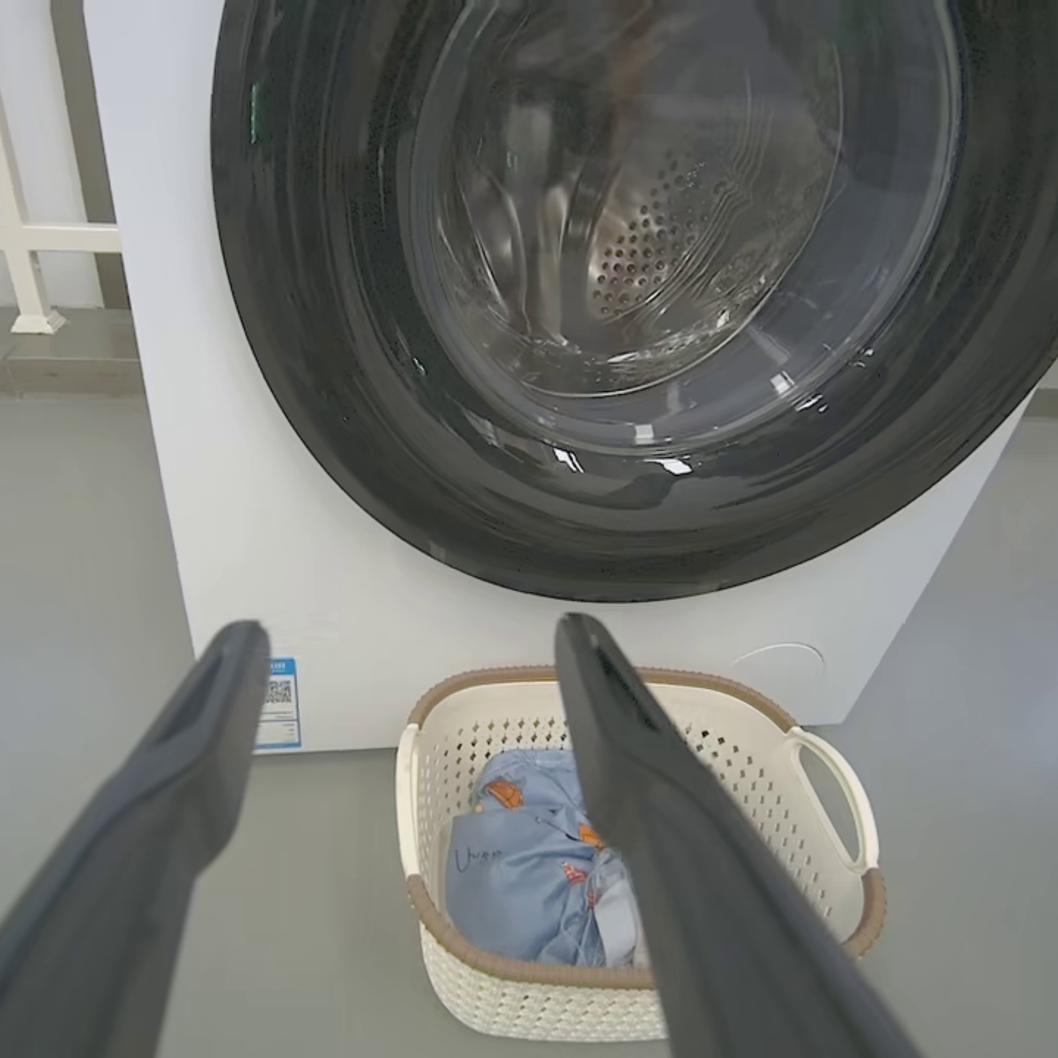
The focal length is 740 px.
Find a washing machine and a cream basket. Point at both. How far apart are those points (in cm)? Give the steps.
Washing machine: at (613, 274), depth ≈ 45.5 cm
Cream basket: at (488, 710), depth ≈ 55.5 cm
Gap in the image plane ≈ 30.7 cm
Depth gap = 55.5 - 45.5 = 10.0 cm
Distance = √(gap in the image plane² + depth gap²) = √(30.7² + 10.0²) = 32.3 cm
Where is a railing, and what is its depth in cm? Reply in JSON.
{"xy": [12, 237], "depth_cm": 110.1}
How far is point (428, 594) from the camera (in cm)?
52.2
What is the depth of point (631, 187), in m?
0.426
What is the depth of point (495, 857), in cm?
51.0
